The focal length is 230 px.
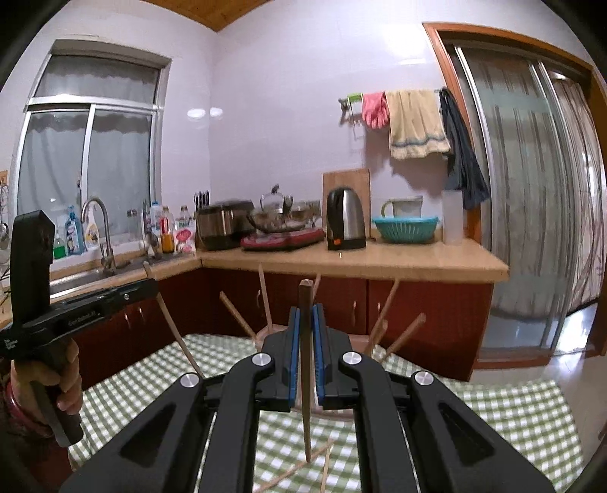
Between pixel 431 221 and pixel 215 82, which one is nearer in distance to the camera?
pixel 431 221

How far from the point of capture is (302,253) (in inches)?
33.29

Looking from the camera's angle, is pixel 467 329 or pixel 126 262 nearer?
pixel 467 329

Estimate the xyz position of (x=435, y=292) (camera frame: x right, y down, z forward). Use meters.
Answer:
(0.349, 0.100, 0.551)

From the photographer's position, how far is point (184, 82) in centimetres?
125.2

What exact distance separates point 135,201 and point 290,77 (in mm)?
1329

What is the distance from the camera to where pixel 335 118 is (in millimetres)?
1113

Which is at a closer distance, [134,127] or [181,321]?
[181,321]

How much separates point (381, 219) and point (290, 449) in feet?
2.66

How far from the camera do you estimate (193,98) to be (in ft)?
4.48

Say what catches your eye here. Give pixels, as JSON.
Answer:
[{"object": "darker chopstick", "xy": [305, 379]}]

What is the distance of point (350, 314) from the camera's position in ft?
2.25

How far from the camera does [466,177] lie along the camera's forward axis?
0.80 m

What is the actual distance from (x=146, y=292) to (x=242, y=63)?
76.79 inches

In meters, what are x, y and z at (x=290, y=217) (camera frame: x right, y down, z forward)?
(-0.063, -0.157, 0.946)

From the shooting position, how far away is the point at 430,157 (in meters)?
0.94

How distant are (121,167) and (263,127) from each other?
1.03 metres

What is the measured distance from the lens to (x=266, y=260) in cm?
78.7
